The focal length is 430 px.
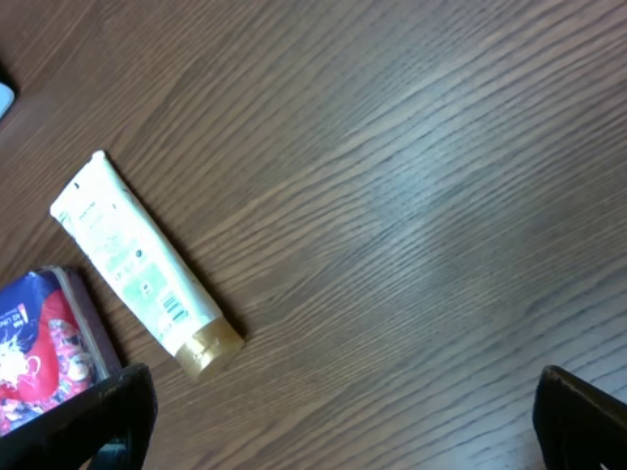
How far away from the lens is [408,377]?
31.1 centimetres

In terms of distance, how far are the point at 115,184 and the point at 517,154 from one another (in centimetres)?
31.7

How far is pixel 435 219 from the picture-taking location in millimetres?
289

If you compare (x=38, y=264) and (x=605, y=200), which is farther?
(x=38, y=264)

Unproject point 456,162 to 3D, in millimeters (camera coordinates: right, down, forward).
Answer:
(97, -49, 279)

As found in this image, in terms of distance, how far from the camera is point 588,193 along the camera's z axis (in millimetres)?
252

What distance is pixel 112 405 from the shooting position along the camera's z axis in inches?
3.20

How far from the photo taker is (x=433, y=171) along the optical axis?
285 mm

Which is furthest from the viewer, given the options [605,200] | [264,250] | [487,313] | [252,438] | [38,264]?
[38,264]

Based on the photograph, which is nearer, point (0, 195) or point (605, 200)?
point (605, 200)

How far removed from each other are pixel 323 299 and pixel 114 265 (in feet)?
0.582

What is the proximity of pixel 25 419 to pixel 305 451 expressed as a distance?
0.819 ft

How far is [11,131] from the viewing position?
16.83 inches

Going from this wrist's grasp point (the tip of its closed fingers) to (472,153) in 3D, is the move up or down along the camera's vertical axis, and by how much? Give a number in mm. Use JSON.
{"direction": "up", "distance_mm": 89}

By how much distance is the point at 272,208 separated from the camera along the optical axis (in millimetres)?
334

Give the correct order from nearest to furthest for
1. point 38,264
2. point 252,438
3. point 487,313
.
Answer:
point 487,313 < point 252,438 < point 38,264

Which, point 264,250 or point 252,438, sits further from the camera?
point 252,438

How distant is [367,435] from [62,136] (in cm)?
37.8

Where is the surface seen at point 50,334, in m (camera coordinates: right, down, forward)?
(-0.218, 0.083, 0.365)

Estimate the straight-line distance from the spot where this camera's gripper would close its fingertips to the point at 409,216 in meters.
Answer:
0.215

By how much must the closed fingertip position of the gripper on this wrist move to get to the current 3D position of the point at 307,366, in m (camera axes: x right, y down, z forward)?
(-0.010, 0.071, 0.245)

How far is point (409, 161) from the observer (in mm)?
290

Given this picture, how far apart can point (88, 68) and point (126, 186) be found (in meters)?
0.109

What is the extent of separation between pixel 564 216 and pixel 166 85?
317 mm

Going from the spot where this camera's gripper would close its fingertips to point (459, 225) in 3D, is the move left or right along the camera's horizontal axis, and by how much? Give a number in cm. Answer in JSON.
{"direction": "right", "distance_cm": 9.3}

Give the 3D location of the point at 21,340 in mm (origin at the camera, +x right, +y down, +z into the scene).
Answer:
(-245, 88, 371)

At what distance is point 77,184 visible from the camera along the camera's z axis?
1.268 feet
